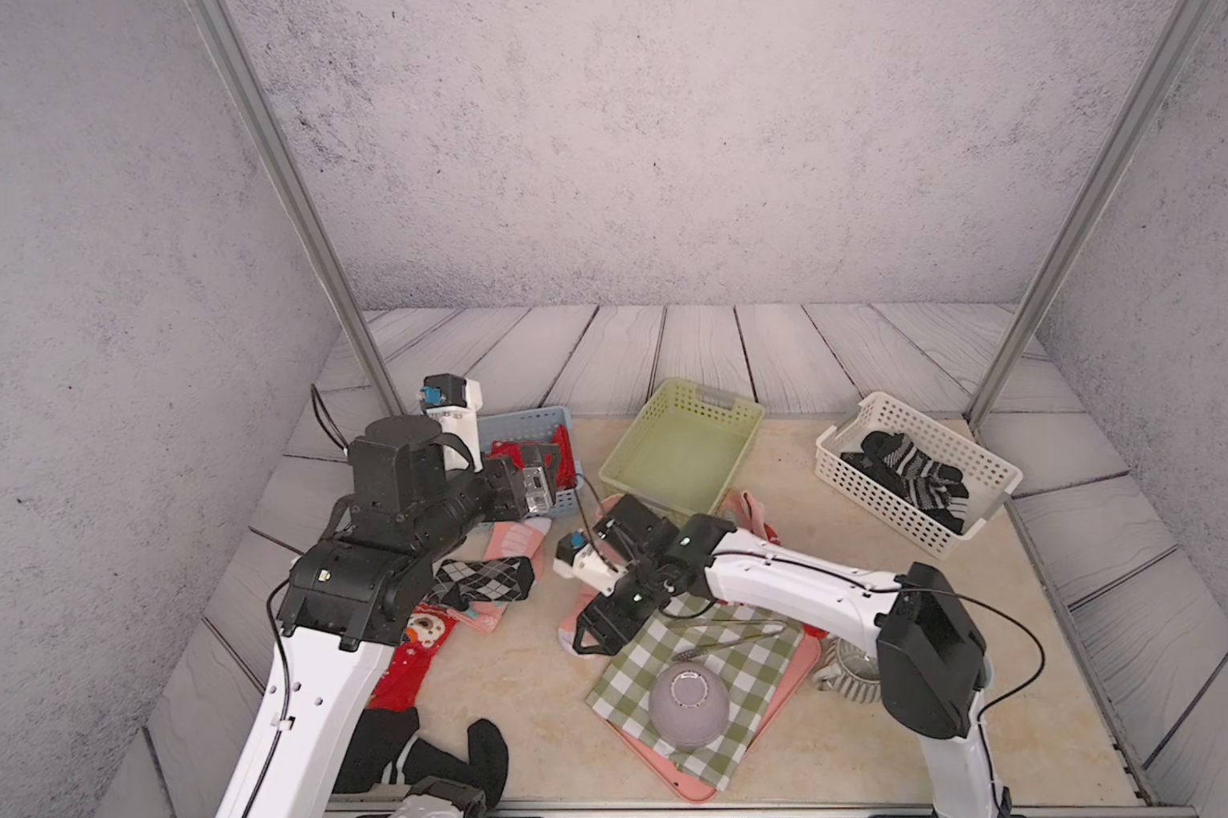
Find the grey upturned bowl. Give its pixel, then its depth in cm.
(690, 704), 79.8 cm
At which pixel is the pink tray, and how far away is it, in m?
(804, 663), 0.887 m
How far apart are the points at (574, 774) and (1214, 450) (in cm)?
90.3
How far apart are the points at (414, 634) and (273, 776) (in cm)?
54.2
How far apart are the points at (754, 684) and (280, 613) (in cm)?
64.4
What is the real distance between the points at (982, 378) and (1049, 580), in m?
0.40
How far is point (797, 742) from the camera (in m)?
0.83
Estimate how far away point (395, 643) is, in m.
0.45
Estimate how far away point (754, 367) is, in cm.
118.6
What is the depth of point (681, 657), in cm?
88.9
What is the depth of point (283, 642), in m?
0.41
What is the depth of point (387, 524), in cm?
46.1
